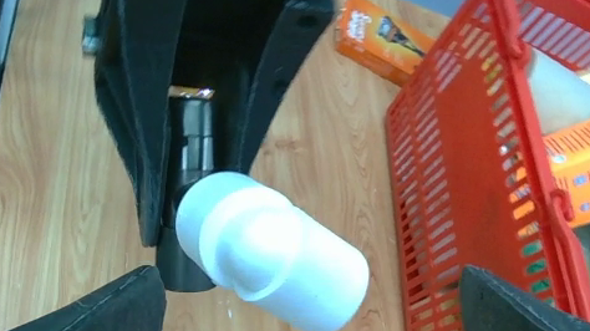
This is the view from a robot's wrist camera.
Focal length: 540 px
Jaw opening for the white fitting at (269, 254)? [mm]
It measures about 33mm.

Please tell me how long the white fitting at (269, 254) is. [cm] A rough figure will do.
7cm, roughly.

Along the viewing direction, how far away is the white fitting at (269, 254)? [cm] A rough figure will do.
Around 15cm.

